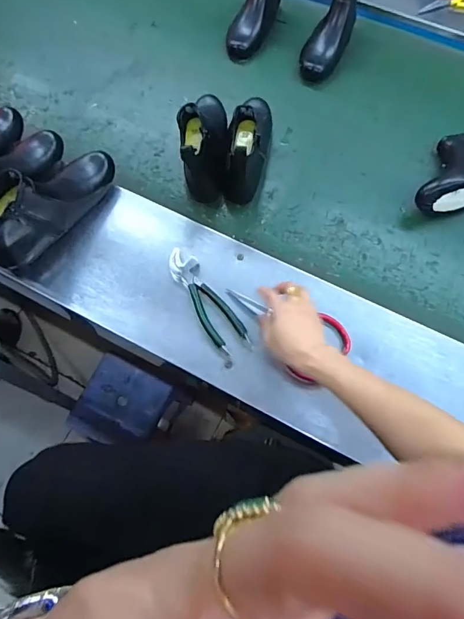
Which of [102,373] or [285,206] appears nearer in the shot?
[285,206]

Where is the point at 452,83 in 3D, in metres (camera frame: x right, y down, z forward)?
(0.483, -0.495, 0.830)

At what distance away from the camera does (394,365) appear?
0.594 m

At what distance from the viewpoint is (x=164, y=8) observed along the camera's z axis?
3.199 ft

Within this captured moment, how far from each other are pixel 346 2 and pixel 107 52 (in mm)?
548

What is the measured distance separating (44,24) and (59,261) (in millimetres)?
667

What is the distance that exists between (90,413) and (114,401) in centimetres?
6.5

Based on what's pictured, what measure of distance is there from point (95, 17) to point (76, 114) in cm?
32.3

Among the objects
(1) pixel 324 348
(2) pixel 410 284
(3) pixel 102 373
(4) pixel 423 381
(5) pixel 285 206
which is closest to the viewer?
(1) pixel 324 348

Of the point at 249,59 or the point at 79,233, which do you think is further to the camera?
the point at 249,59

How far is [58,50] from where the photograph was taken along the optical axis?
93.2 cm

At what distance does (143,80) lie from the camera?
874mm

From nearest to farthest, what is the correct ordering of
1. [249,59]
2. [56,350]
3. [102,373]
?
[249,59] → [102,373] → [56,350]

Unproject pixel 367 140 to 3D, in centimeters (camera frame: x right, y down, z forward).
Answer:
(28.5, -35.3, 80.9)

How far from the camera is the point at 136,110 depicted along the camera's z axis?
2.795 feet

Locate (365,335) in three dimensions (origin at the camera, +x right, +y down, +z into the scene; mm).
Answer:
(206, 38, 615)

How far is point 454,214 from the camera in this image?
742mm

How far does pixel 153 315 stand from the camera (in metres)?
0.651

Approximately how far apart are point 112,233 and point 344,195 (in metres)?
0.438

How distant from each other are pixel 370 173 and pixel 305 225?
0.188 m

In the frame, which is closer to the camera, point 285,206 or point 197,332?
point 197,332

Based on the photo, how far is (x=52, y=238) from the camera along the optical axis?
705 mm

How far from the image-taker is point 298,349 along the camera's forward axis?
1.629ft
